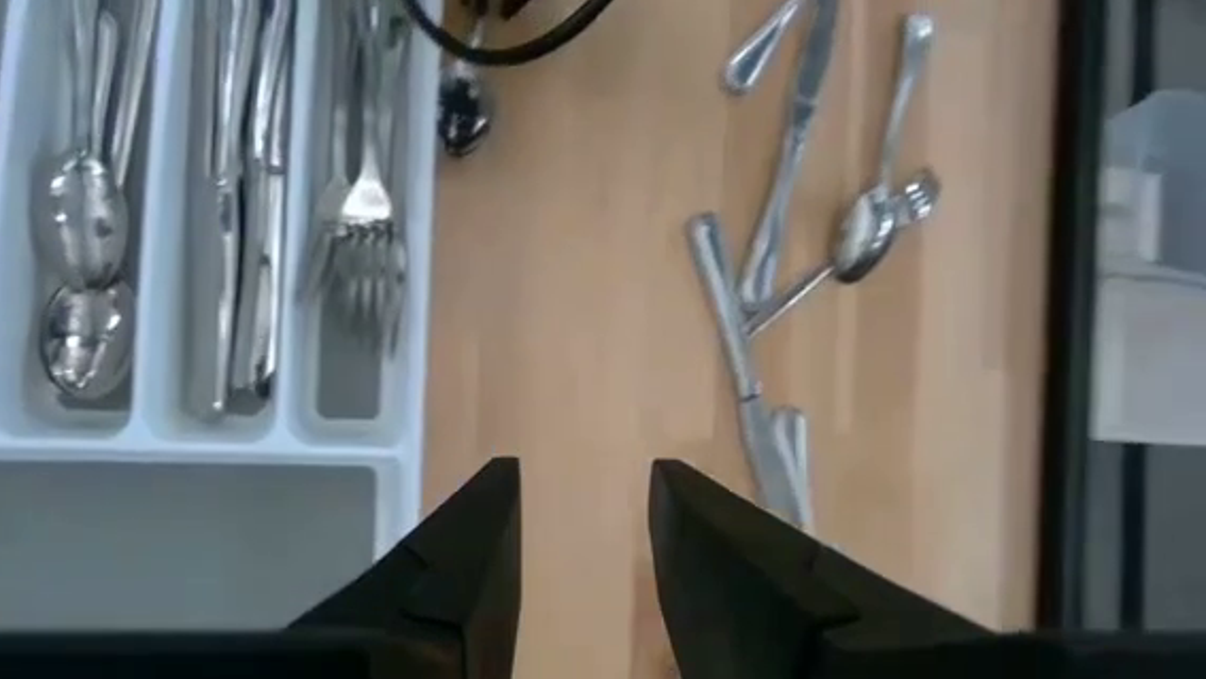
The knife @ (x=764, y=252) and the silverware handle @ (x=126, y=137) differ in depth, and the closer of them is the silverware handle.
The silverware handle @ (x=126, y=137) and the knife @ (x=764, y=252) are 34 cm apart.
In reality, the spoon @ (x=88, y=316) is 4 cm wide.
